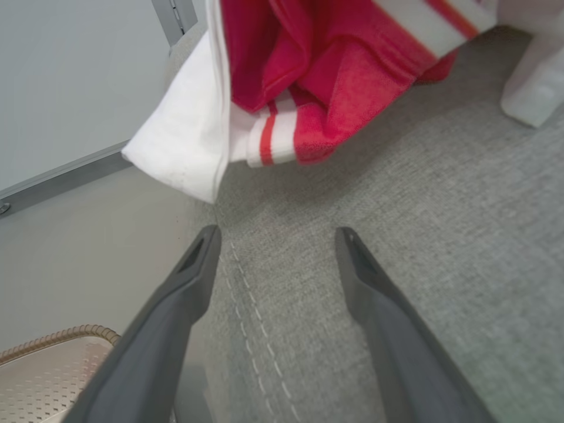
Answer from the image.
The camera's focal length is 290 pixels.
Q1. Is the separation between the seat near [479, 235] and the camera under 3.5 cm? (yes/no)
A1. No

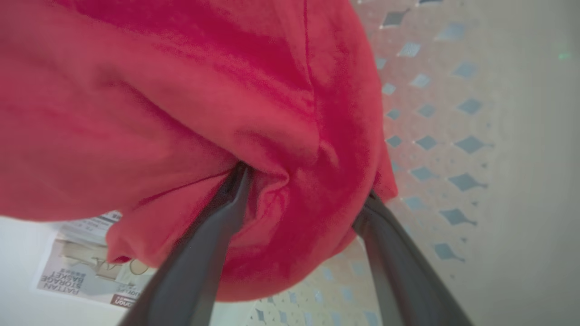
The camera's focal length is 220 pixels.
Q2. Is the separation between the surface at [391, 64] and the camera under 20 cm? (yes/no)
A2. Yes

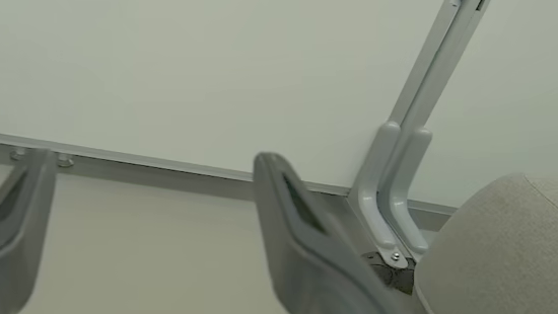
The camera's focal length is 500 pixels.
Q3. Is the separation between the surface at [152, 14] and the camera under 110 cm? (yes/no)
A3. Yes

